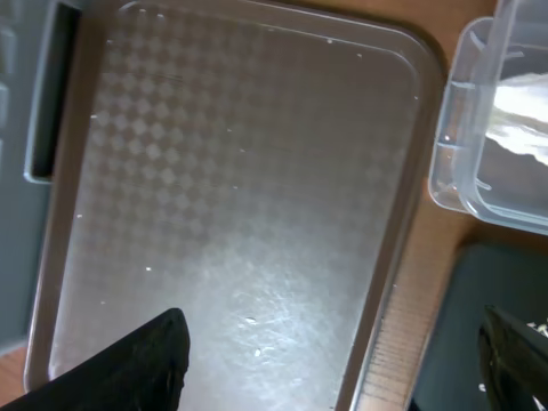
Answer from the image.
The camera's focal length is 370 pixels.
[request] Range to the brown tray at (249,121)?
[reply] 11.9 in
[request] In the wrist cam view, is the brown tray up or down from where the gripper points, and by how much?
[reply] 0.3 in up
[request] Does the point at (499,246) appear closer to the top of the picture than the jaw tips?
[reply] yes
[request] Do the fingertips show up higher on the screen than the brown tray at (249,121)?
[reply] no
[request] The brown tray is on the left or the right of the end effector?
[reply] left
